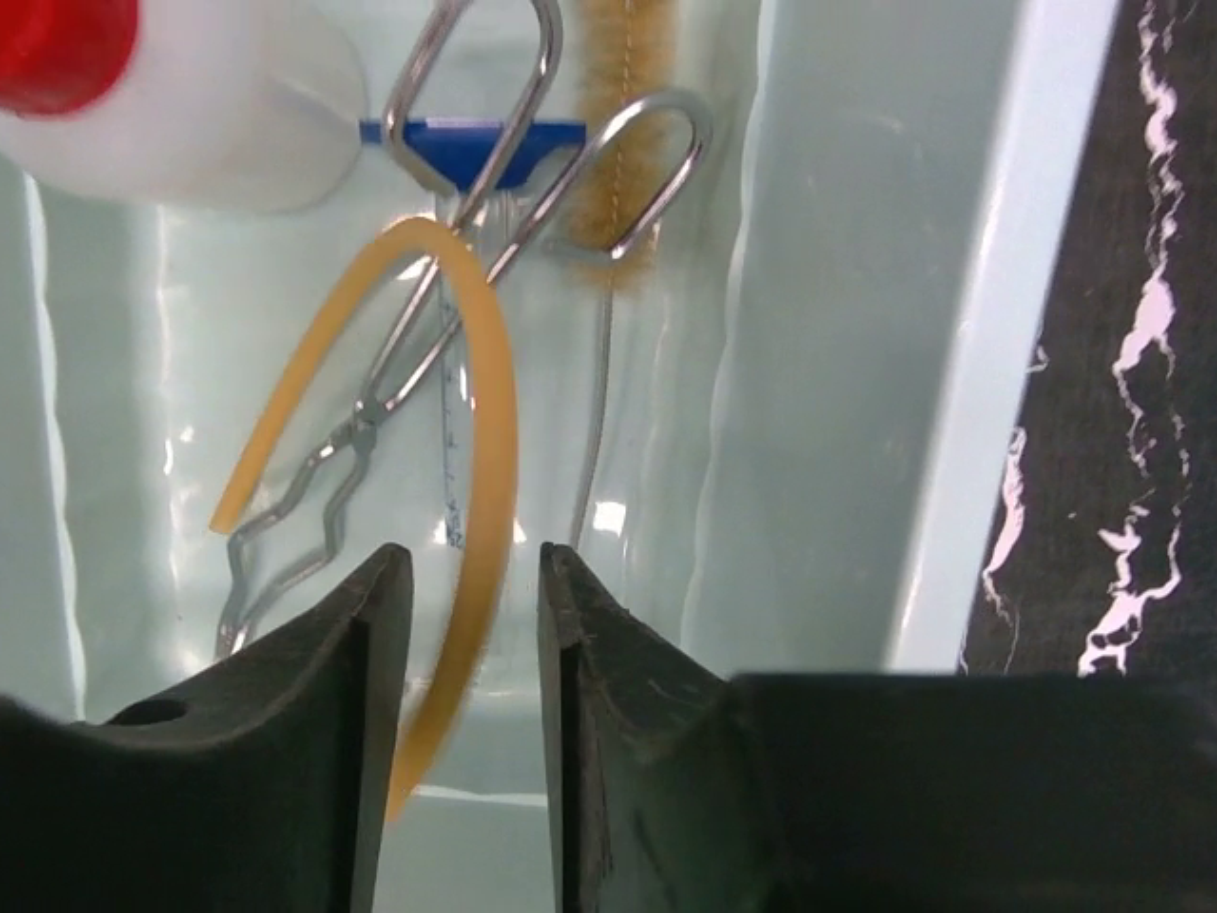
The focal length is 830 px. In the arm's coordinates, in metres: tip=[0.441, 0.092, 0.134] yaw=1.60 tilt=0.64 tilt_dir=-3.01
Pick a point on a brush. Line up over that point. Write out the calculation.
Brush: pixel (609, 200)
Going straight down, the gripper lands at: (509, 437)
Gap right in the picture: about 0.028 m
Gap up in the picture: about 0.069 m
Picture right, in the arm's axes = (cos(yaw), sin(yaw)) = (cos(1.60), sin(1.60)) = (-0.029, 1.000)
Picture up, in the arm's axes = (-sin(yaw), cos(yaw)) = (-1.000, -0.029)
Move = gap right * picture right + gap up * picture up = 0.028 * (-0.029, 1.000) + 0.069 * (-1.000, -0.029) = (-0.070, 0.026) m
Goal = tip + move = (0.441, 0.092) + (-0.070, 0.026) = (0.371, 0.118) m
Length of the move = sqrt((-0.070)^2 + 0.026^2) = 0.075 m
Already lined up (within 0.02 m)? 0.075 >= 0.02, so no
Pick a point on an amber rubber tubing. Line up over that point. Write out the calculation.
Amber rubber tubing: pixel (413, 236)
Going straight down, the gripper lands at: (509, 437)
Gap right in the picture: about -0.025 m
Gap up in the picture: about 0.060 m
Picture right, in the arm's axes = (cos(yaw), sin(yaw)) = (cos(1.60), sin(1.60)) = (-0.029, 1.000)
Picture up, in the arm's axes = (-sin(yaw), cos(yaw)) = (-1.000, -0.029)
Move = gap right * picture right + gap up * picture up = -0.025 * (-0.029, 1.000) + 0.060 * (-1.000, -0.029) = (-0.059, -0.027) m
Goal = tip + move = (0.441, 0.092) + (-0.059, -0.027) = (0.382, 0.065) m
Length of the move = sqrt((-0.059)^2 + (-0.027)^2) = 0.065 m
Already lined up (within 0.02 m)? 0.065 >= 0.02, so no
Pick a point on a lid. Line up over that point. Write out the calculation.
Lid: pixel (27, 56)
Going straight down, the gripper lands at: (509, 437)
Gap right in the picture: about -0.058 m
Gap up in the picture: about 0.081 m
Picture right, in the arm's axes = (cos(yaw), sin(yaw)) = (cos(1.60), sin(1.60)) = (-0.029, 1.000)
Picture up, in the arm's axes = (-sin(yaw), cos(yaw)) = (-1.000, -0.029)
Move = gap right * picture right + gap up * picture up = -0.058 * (-0.029, 1.000) + 0.081 * (-1.000, -0.029) = (-0.079, -0.060) m
Goal = tip + move = (0.441, 0.092) + (-0.079, -0.060) = (0.362, 0.032) m
Length of the move = sqrt((-0.079)^2 + (-0.060)^2) = 0.099 m
Already lined up (within 0.02 m)? 0.099 >= 0.02, so no
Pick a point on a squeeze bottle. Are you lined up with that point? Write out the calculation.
Squeeze bottle: pixel (151, 99)
Going straight down, the gripper lands at: (509, 437)
Gap right in the picture: about -0.054 m
Gap up in the picture: about 0.080 m
Picture right, in the arm's axes = (cos(yaw), sin(yaw)) = (cos(1.60), sin(1.60)) = (-0.029, 1.000)
Picture up, in the arm's axes = (-sin(yaw), cos(yaw)) = (-1.000, -0.029)
Move = gap right * picture right + gap up * picture up = -0.054 * (-0.029, 1.000) + 0.080 * (-1.000, -0.029) = (-0.078, -0.056) m
Goal = tip + move = (0.441, 0.092) + (-0.078, -0.056) = (0.363, 0.036) m
Length of the move = sqrt((-0.078)^2 + (-0.056)^2) = 0.096 m
Lined up (within 0.02 m)? 0.096 >= 0.02, so no
